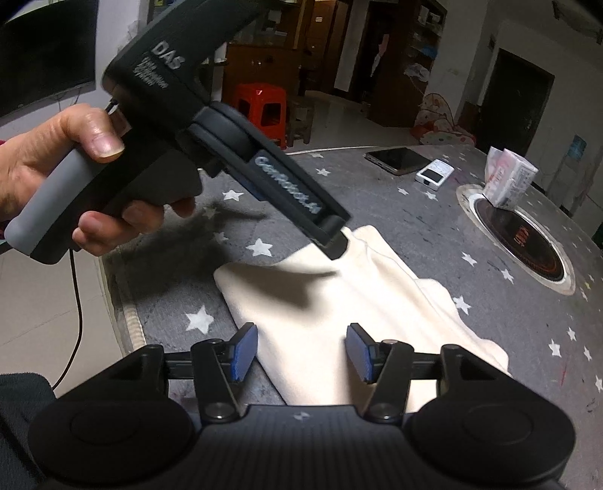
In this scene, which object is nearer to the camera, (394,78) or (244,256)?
(244,256)

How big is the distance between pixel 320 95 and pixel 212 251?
15.481ft

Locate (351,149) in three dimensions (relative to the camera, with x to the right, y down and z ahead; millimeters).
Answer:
(96, -213, 500)

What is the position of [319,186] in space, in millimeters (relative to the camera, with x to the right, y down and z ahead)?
(8, -33, 119)

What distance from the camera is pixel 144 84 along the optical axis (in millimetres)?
85

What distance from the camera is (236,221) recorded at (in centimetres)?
27.9

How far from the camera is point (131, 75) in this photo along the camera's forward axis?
79 mm

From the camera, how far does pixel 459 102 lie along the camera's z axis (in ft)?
9.931

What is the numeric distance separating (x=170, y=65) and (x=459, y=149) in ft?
3.057

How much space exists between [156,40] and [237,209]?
0.725 ft

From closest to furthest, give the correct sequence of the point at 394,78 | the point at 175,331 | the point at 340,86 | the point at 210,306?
the point at 175,331
the point at 210,306
the point at 394,78
the point at 340,86

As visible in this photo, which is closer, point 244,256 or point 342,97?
point 244,256

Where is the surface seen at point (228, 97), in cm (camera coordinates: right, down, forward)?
(-53.8, -121.1, 176.6)

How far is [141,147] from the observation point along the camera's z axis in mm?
121

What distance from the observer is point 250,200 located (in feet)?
1.020

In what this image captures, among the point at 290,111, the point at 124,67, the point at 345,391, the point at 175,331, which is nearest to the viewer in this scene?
the point at 124,67

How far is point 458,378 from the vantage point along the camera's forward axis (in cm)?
6.2

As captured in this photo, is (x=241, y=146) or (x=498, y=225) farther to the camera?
(x=498, y=225)

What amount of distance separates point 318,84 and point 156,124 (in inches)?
193.46

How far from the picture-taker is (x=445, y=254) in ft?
0.991

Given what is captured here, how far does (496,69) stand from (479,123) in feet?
3.520

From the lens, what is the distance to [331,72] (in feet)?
13.036

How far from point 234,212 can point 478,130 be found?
191.78 inches
